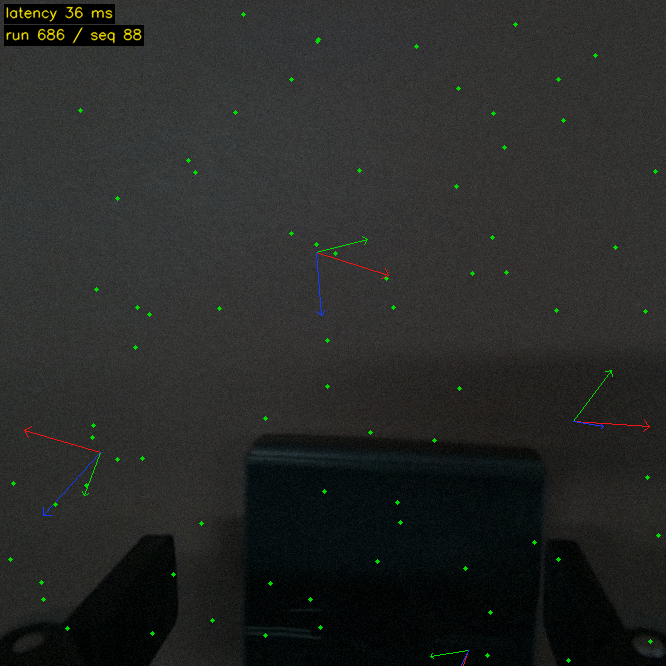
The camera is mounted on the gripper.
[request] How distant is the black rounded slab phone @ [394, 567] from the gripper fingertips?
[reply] 1.2 centimetres.
